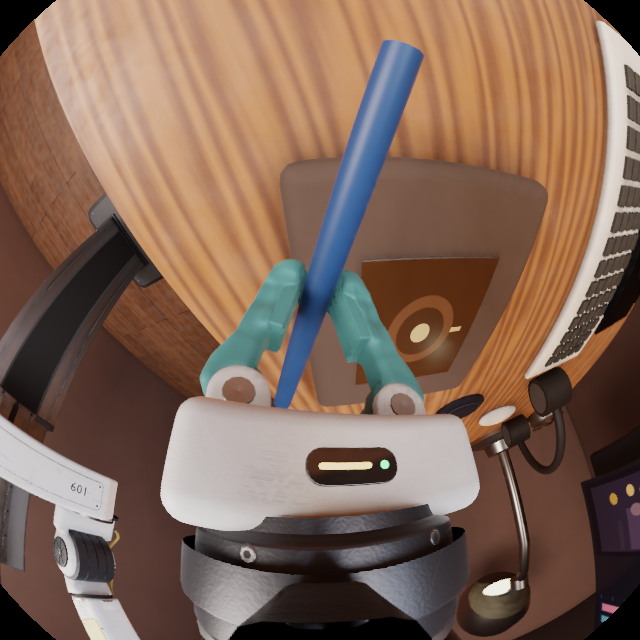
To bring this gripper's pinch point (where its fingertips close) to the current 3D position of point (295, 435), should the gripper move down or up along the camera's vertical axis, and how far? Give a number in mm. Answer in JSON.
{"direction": "down", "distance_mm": 40}

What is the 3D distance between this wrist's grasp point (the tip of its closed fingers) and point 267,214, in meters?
0.117

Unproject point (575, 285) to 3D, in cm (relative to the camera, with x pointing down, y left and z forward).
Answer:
(-5.7, -42.5, 25.7)

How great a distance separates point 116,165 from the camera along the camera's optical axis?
0.142 metres

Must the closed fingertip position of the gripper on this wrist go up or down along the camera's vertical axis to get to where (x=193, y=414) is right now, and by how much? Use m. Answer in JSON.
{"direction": "down", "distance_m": 0.036}

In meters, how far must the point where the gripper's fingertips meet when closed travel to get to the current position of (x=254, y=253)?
0.131

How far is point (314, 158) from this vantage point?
169 millimetres

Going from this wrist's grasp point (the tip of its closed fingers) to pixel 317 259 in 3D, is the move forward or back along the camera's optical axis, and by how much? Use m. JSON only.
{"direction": "back", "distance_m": 0.027}

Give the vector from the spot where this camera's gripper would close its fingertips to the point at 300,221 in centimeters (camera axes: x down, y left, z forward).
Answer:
(-5.5, 1.2, 5.3)

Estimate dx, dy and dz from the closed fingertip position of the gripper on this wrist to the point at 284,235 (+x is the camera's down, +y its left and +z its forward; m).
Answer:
(-0.059, 0.030, 0.096)

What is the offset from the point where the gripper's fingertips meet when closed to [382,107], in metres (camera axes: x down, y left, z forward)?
(-0.044, -0.020, -0.069)

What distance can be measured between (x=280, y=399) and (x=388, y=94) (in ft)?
0.601

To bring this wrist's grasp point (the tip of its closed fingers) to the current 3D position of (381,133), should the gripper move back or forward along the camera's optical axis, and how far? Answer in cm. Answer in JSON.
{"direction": "back", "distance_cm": 6.3}

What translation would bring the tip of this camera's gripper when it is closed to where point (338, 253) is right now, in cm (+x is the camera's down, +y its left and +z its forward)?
(-0.7, -0.9, -3.1)

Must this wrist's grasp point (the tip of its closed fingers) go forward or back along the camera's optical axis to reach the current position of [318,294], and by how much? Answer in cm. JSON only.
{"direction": "back", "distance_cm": 1.7}

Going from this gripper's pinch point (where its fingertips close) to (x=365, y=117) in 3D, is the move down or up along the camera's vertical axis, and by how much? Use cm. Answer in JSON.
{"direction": "up", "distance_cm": 4.2}

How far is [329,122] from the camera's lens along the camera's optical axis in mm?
148

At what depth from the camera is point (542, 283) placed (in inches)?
10.52
